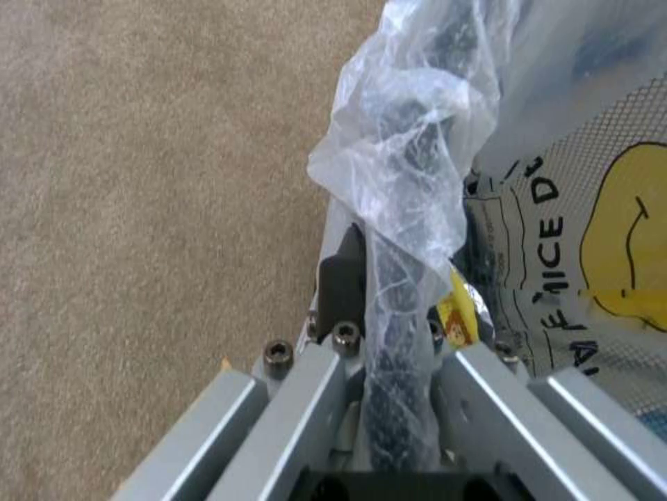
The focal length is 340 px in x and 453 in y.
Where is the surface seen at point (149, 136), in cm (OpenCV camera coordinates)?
(-20.8, -9.9, 38.0)

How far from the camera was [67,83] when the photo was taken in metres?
0.380

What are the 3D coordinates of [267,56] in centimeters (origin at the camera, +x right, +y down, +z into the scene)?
(-8.4, -19.0, 43.6)

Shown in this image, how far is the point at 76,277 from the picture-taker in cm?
33.0

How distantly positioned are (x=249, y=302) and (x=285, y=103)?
0.635 feet

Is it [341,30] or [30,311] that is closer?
[30,311]

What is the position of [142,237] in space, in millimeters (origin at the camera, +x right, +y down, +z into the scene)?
(-198, -12, 351)

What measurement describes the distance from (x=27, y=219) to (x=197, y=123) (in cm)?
18.3

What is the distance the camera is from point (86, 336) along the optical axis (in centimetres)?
31.9

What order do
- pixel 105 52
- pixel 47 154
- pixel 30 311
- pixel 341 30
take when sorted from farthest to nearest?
pixel 341 30, pixel 105 52, pixel 47 154, pixel 30 311

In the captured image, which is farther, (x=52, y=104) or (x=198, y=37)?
(x=198, y=37)

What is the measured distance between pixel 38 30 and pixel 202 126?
0.216 meters

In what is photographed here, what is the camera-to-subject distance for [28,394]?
300 millimetres

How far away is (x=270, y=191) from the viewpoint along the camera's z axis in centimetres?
38.8

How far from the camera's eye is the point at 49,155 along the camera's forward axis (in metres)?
0.355

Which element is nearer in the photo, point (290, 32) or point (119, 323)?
point (119, 323)

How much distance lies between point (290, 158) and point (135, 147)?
0.171 metres

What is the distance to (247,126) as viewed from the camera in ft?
1.328

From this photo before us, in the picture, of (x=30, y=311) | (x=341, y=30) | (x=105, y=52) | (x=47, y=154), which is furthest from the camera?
(x=341, y=30)

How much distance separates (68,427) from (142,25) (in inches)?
13.95

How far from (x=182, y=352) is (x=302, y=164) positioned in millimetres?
202

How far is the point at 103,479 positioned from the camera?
0.294 metres

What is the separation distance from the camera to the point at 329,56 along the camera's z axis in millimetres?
449
